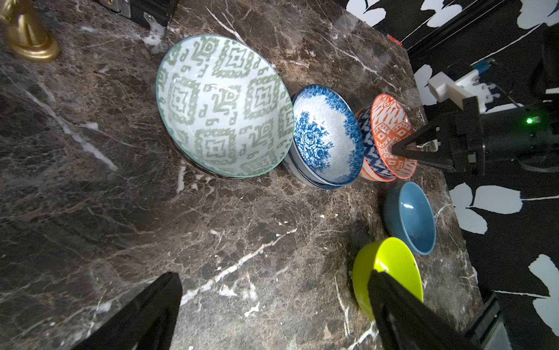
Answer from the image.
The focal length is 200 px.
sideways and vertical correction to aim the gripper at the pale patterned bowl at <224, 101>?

left: 52 mm / up: 55 mm

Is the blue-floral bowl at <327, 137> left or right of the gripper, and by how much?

right: 75 mm

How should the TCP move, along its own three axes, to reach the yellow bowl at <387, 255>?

right: 170 mm / down: 153 mm / forward: 146 mm

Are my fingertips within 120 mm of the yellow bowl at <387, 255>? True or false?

false

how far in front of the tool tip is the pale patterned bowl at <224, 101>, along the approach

~151 mm

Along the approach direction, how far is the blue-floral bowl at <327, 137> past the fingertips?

~205 mm

